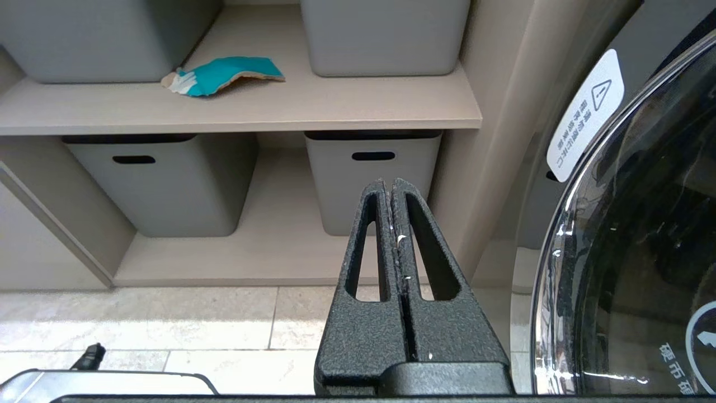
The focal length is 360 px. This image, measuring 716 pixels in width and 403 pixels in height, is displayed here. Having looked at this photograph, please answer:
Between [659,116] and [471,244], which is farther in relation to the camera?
[471,244]

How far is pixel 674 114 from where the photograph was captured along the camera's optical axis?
7.89 inches

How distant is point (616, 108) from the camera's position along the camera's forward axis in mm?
228

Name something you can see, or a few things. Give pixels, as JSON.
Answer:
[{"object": "round glass appliance door", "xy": [631, 234]}]

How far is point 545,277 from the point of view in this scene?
1.012 ft

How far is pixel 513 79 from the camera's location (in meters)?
0.40

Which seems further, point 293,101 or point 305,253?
point 305,253

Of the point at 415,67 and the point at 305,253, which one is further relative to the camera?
the point at 305,253

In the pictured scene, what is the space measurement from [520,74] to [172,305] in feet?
2.66

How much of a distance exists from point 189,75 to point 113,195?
35.5cm

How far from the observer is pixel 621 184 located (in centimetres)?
24.5

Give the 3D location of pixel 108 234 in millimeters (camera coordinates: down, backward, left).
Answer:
(70, -779, 548)

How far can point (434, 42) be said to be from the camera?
1.732 ft

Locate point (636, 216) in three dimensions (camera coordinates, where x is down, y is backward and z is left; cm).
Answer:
(1.0, -25.1, -19.5)

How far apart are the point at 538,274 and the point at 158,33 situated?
596 mm

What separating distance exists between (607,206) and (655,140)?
5.9 centimetres

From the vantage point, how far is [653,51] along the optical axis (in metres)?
0.20

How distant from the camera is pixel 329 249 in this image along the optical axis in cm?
84.8
